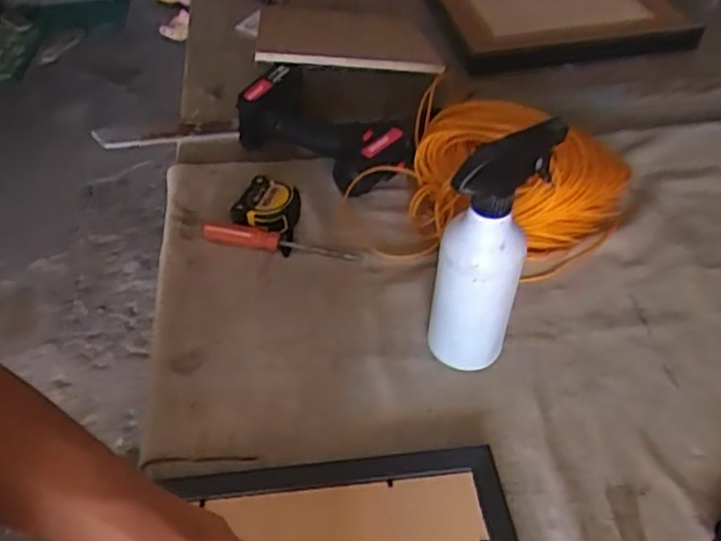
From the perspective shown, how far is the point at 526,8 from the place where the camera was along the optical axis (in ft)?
3.790

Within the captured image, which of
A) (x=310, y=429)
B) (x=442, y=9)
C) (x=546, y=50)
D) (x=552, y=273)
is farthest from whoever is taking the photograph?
(x=442, y=9)

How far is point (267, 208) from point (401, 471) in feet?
1.109

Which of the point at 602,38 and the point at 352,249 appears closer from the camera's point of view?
the point at 352,249

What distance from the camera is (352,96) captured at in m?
0.897

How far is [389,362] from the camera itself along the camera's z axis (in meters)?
0.654

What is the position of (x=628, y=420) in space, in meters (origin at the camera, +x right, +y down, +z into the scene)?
(0.229, 0.128, 0.610)

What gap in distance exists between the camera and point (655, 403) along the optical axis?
0.624 meters

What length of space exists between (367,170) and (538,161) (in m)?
0.308

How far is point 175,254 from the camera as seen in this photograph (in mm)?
756

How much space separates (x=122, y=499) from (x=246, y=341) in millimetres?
316

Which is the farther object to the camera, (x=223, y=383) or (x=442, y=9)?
(x=442, y=9)

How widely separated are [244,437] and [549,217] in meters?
0.372

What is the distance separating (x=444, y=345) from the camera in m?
0.628

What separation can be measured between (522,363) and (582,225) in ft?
0.595

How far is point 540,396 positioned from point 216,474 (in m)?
0.289

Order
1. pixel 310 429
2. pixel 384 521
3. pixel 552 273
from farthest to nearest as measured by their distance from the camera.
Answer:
pixel 552 273, pixel 310 429, pixel 384 521

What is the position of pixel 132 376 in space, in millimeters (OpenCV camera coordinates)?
(-550, 256, 1650)

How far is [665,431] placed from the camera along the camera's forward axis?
1.973 ft

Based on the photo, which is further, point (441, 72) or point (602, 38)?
point (602, 38)

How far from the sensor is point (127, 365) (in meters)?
1.662

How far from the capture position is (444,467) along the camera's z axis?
564 millimetres

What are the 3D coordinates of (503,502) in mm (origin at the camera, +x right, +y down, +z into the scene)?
(112, 183, 556)
